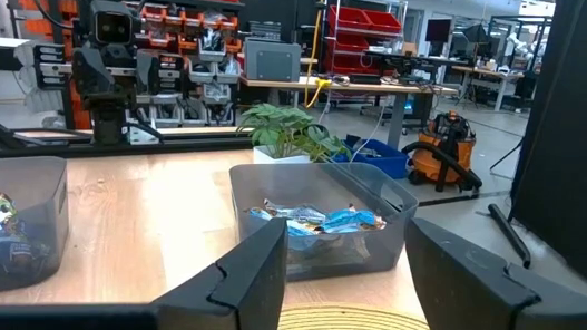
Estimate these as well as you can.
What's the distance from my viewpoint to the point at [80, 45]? It's 56.7 cm away.
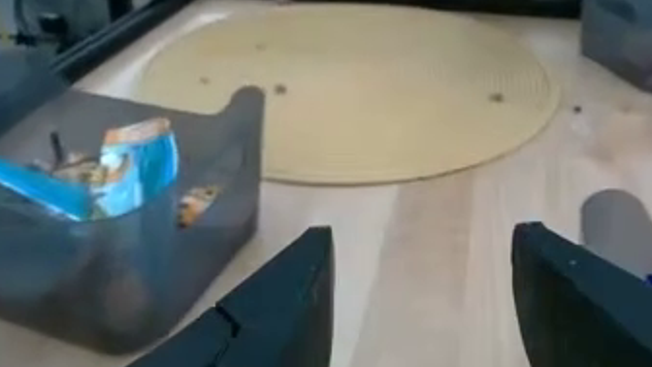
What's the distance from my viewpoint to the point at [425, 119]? It's 47.5 cm away.
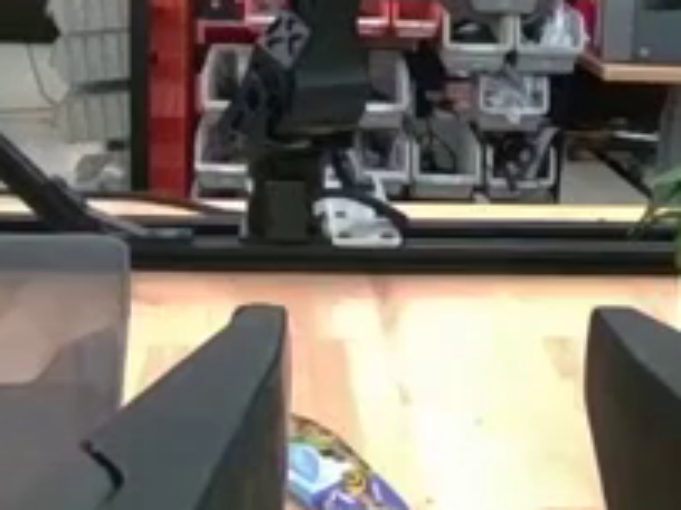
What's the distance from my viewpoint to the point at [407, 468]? It's 51.9 cm away.
